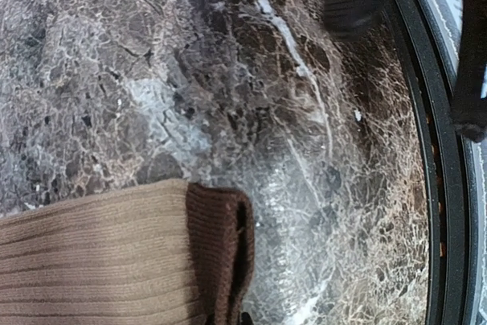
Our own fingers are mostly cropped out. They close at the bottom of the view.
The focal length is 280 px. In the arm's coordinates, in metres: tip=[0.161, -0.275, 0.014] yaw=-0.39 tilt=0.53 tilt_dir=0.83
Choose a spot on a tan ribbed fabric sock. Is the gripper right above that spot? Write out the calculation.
Tan ribbed fabric sock: pixel (107, 281)
Where the gripper would land: (227, 319)
Error right in the picture ≈ -0.043 m
Error up in the picture ≈ 0.019 m
Picture right, in the arm's axes = (cos(yaw), sin(yaw)) = (cos(-0.39), sin(-0.39)) = (0.925, -0.380)
Picture up, in the arm's axes = (-sin(yaw), cos(yaw)) = (0.380, 0.925)
Move = error right * picture right + error up * picture up = -0.043 * (0.925, -0.380) + 0.019 * (0.380, 0.925) = (-0.033, 0.034) m
Goal = tip + move = (0.161, -0.275) + (-0.033, 0.034) = (0.128, -0.241) m
Distance to move = sqrt((-0.033)^2 + 0.034^2) = 0.047 m
Lined up (within 0.02 m)? 0.047 >= 0.02, so no
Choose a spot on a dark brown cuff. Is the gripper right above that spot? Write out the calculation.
Dark brown cuff: pixel (219, 213)
Where the gripper would land: (227, 319)
Error right in the picture ≈ -0.005 m
Error up in the picture ≈ 0.042 m
Picture right, in the arm's axes = (cos(yaw), sin(yaw)) = (cos(-0.39), sin(-0.39)) = (0.925, -0.380)
Picture up, in the arm's axes = (-sin(yaw), cos(yaw)) = (0.380, 0.925)
Move = error right * picture right + error up * picture up = -0.005 * (0.925, -0.380) + 0.042 * (0.380, 0.925) = (0.011, 0.041) m
Goal = tip + move = (0.161, -0.275) + (0.011, 0.041) = (0.172, -0.234) m
Distance to move = sqrt(0.011^2 + 0.041^2) = 0.042 m
Lined up (within 0.02 m)? 0.042 >= 0.02, so no
